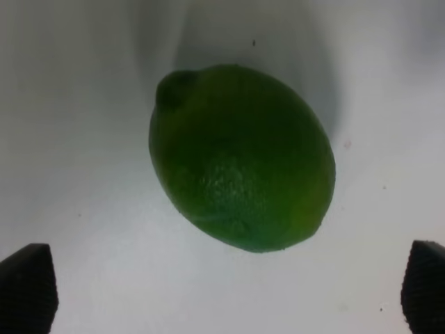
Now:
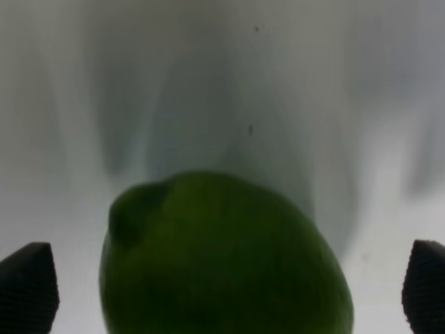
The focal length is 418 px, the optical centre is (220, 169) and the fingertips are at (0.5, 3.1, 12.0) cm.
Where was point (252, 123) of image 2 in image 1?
[255, 39]
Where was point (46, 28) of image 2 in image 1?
out of view
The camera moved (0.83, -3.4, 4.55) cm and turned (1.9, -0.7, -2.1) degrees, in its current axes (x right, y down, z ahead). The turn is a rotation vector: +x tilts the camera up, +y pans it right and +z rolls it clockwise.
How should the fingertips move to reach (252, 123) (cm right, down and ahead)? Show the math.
Same point in image 1: (255, 39)
Lens distortion: small
With the camera's turn undone = (255, 39) rotated by (-1.9, 0.7, 2.1) degrees = (264, 55)
Parallax in y = 55 - 123 = -68 px
Pixels from centre = 55 - 169 = -114 px
Depth = (focal length * move down - pixels from centre * move ahead) / parallax = (418 * (-3.4) - (-114) * 4.55) / (-68) = (-1421.2 - (-518.7)) / (-68) = -902.5 / (-68) = 13.3 cm
Right of the camera = (x - centre x) * depth / focal length = (252 - 220) * 13.3 / 418 = 1.0 cm
Down from the camera = (y - centre y) * depth / focal length = (123 - 169) * 13.3 / 418 = -1.5 cm
Offset = (right, down, depth) - fingertips = (1.0, -1.5, 13.3) - (0.5, 3.1, 12.0) = (0.5, -4.6, 1.3) cm
If I closed now, would that point be between the fingertips? no
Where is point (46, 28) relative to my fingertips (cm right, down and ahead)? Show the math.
Same point in image 1: out of view, so can't triangulate
Estimated depth: about 13.1 cm
Right of the camera = (x - centre x) * depth / focal length = (46 - 220) * 13.1 / 418 = -5.5 cm
Down from the camera = (y - centre y) * depth / focal length = (28 - 169) * 13.1 / 418 = -4.4 cm
Offset = (right, down, depth) - fingertips = (-5.5, -4.4, 13.1) - (0.5, 3.1, 12.0) = (-6.0, -7.5, 1.1) cm
If I closed now, would that point be between the fingertips? no
